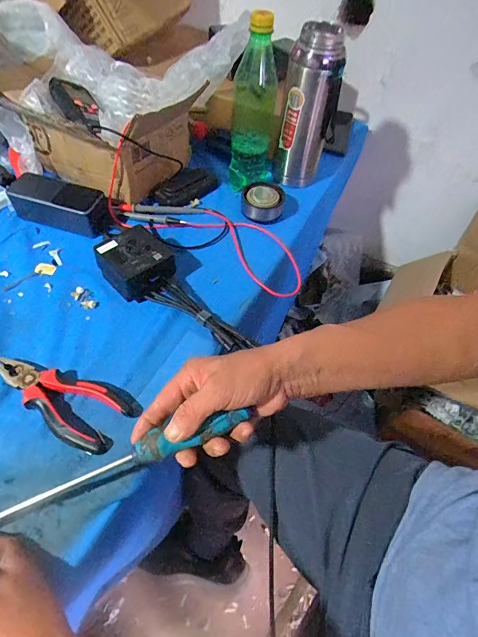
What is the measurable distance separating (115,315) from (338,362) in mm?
281

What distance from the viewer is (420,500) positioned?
0.420 metres

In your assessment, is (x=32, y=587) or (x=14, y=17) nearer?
(x=32, y=587)

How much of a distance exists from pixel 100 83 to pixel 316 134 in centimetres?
36.1

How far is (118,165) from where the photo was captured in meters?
0.523

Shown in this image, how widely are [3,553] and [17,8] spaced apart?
79.2 cm

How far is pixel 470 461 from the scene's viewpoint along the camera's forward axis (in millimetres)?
801

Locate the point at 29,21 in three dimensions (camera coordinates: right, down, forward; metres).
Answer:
(-0.338, -0.479, 0.602)

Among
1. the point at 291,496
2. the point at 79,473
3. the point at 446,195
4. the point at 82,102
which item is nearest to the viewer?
the point at 79,473

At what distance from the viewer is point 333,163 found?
694mm

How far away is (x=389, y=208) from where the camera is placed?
0.913m

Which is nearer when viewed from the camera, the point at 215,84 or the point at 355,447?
the point at 355,447

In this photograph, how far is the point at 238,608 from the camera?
0.790m

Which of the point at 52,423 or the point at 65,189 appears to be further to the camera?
the point at 65,189

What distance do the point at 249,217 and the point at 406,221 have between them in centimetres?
56.3

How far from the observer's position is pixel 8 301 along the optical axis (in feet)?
1.525

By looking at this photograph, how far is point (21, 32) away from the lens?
608mm

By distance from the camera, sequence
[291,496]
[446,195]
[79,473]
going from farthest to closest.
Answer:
[446,195]
[291,496]
[79,473]

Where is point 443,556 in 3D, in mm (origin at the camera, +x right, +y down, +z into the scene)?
(187, 217, 341)

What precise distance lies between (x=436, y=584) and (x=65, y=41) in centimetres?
84.9

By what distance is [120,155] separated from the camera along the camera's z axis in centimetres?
51.3

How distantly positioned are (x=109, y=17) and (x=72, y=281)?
48.6 centimetres

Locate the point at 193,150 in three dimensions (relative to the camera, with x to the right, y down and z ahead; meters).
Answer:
(-0.080, -0.291, 0.647)
